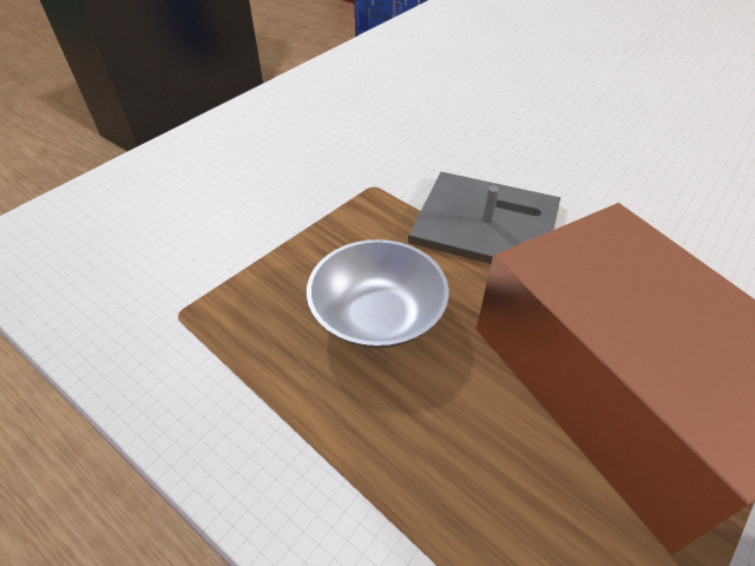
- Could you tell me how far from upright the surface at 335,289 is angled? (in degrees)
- 45°
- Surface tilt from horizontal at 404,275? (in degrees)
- 46°
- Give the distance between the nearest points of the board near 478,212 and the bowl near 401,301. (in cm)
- 3.7 centimetres
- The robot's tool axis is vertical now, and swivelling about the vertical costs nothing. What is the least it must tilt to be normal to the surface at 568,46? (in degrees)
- 0°
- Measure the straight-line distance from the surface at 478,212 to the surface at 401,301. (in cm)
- 11.7 centimetres
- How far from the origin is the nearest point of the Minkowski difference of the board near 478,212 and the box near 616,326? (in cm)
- 1.6 centimetres
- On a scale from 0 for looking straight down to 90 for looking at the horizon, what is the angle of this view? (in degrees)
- 43°
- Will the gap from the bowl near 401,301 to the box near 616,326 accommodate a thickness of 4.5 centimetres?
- no
